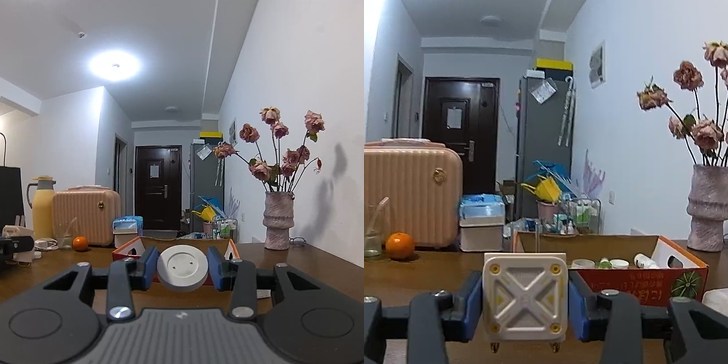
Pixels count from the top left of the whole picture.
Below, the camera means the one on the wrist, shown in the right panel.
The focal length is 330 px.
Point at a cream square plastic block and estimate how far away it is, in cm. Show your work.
Position in the image: (525, 297)
Endpoints: (525, 253), (525, 341)
Size in the image = 341 − 253 = 88 px
Real size ≈ 3.7 cm
Depth = focal length × real size ÷ size in the image = 330 × 3.7 ÷ 88 = 13.9 cm
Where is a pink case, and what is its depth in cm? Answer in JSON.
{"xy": [400, 193], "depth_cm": 69.9}
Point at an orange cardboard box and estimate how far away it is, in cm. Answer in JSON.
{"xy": [641, 287], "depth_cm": 46.8}
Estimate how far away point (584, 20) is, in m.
2.83
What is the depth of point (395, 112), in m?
3.71
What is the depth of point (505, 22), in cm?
383.7
